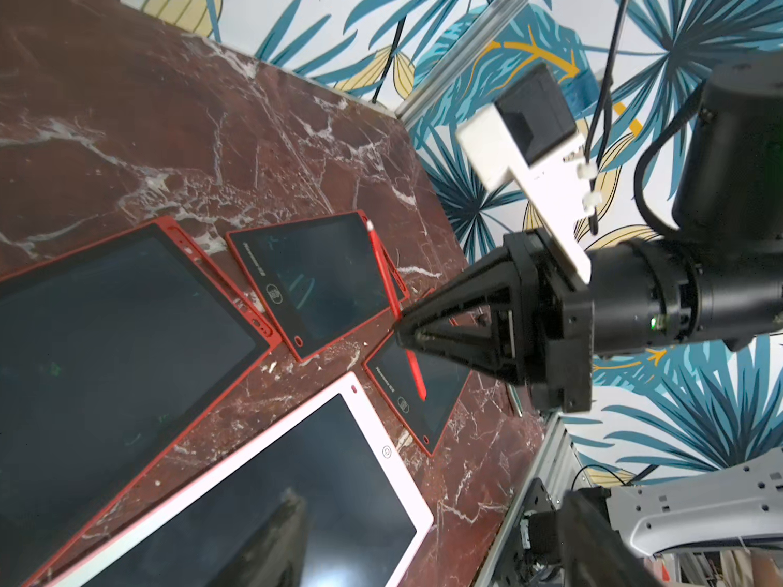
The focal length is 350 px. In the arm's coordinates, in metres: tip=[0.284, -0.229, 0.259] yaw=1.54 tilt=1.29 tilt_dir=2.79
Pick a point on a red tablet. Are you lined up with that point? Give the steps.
Red tablet: pixel (92, 352)
Spot straight below the gripper: (152, 563)
Offset right in the image: about -0.084 m
Offset up in the image: about 0.107 m
Image right, in the arm's axes = (cos(yaw), sin(yaw)) = (cos(1.54), sin(1.54)) = (0.031, 1.000)
Image up, in the arm's axes = (-sin(yaw), cos(yaw)) = (-1.000, 0.031)
Move = offset right * image right + offset up * image up = -0.084 * (0.031, 1.000) + 0.107 * (-1.000, 0.031) = (-0.110, -0.081) m
New position = tip + move = (0.284, -0.229) + (-0.110, -0.081) = (0.174, -0.310) m
Distance to move = sqrt((-0.110)^2 + (-0.081)^2) = 0.137 m
Lined up (within 0.02 m)? 0.137 >= 0.02, so no
